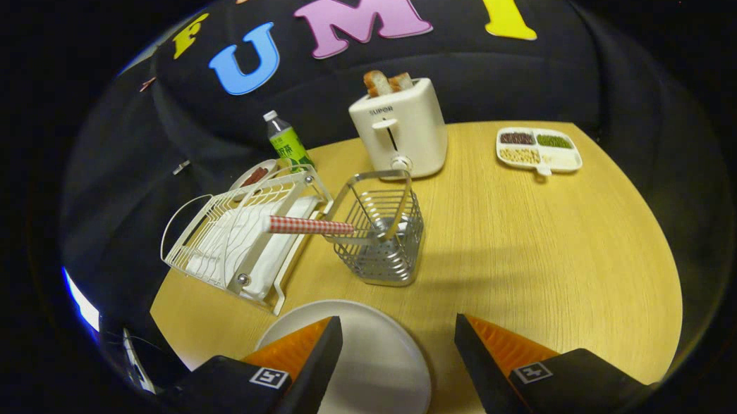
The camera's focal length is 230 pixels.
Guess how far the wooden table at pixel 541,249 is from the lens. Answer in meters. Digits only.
0.198
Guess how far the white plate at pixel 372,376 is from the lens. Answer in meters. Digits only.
0.161
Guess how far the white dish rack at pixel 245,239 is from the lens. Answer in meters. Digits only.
0.434
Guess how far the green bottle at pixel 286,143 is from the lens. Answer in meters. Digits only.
0.479
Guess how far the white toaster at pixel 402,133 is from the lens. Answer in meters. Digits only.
0.323
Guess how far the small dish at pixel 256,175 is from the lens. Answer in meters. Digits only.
0.692
